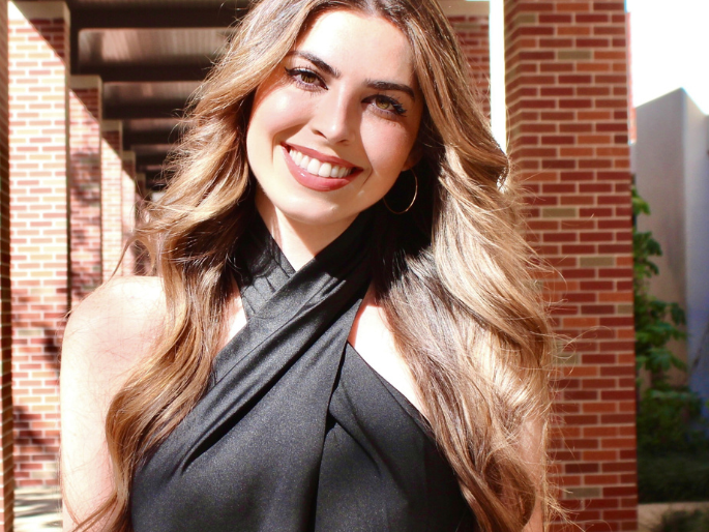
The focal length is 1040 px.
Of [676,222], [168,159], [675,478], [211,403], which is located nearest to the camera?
[211,403]

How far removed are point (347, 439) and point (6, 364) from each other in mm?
5363

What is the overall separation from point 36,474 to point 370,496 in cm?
814

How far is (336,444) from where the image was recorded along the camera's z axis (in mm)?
1607

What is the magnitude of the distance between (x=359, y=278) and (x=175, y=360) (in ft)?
1.12

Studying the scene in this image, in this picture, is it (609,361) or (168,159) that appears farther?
(609,361)

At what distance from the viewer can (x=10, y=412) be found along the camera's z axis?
6607 millimetres

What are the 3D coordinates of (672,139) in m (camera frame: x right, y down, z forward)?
(3.71, -1.48, 12.38)

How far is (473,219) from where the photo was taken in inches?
72.0

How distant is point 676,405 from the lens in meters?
10.5

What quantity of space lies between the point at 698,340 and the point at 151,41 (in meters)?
7.84

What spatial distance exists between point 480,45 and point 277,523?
9952 mm

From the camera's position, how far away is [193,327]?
1.69 m

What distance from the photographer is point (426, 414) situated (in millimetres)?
1672

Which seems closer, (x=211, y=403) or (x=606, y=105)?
(x=211, y=403)

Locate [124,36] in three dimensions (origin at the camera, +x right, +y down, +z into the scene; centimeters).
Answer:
(-296, -295, 1335)

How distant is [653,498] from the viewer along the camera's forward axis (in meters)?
8.60

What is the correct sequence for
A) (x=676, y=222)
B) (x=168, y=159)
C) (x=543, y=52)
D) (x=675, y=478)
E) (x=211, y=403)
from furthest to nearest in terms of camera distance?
(x=676, y=222)
(x=675, y=478)
(x=543, y=52)
(x=168, y=159)
(x=211, y=403)

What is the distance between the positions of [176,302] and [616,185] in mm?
5717

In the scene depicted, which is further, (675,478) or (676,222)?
(676,222)

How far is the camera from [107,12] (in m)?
12.0

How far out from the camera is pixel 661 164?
12.6m

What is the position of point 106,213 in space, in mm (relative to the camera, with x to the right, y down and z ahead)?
(-3761, -791, 15635)
